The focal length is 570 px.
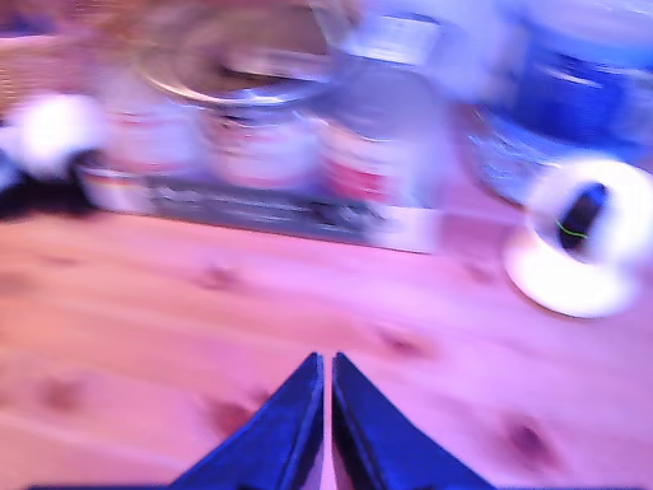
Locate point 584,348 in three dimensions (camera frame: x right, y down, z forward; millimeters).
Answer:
(195, 78, 438)

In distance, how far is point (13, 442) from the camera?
1.304ft

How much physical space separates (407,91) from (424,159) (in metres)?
0.065

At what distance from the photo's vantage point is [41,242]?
0.535 metres

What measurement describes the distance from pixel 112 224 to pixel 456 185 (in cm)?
33.4

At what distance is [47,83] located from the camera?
0.577 m

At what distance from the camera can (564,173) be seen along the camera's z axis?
1.383 ft

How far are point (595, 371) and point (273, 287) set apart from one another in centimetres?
25.6

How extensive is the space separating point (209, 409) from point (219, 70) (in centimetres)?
28.0

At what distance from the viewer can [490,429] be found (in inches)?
15.61

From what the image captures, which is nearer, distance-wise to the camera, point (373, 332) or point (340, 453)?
point (340, 453)

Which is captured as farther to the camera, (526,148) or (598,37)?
(526,148)

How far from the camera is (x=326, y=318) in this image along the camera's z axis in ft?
1.523

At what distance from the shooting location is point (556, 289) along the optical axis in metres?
0.447

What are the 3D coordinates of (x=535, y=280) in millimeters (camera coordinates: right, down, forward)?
(166, 28, 460)

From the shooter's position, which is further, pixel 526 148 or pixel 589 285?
pixel 526 148

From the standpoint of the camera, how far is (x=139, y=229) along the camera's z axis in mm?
542

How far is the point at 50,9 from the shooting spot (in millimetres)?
681

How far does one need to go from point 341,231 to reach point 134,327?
192 mm

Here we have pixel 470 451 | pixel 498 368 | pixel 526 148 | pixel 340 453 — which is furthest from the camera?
pixel 526 148

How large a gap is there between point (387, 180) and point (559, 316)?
0.569 feet

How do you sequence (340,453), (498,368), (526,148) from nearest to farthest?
1. (340,453)
2. (498,368)
3. (526,148)

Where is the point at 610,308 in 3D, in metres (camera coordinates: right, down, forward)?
(0.217, 0.049, 0.445)
